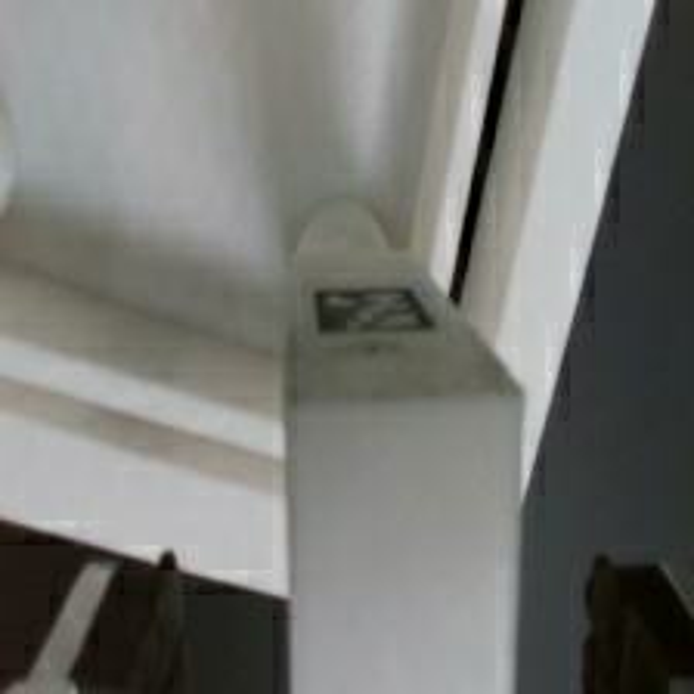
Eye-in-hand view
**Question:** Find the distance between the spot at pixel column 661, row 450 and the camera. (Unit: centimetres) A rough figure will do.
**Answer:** 19

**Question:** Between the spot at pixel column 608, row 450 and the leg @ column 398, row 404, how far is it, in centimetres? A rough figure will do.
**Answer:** 16

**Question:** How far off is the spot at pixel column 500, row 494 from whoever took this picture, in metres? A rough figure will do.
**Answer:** 0.06

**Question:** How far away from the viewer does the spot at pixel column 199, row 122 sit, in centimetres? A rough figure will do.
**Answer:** 14

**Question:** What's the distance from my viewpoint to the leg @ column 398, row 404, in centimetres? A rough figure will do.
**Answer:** 6

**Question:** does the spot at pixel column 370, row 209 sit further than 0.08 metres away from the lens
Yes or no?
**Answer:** yes

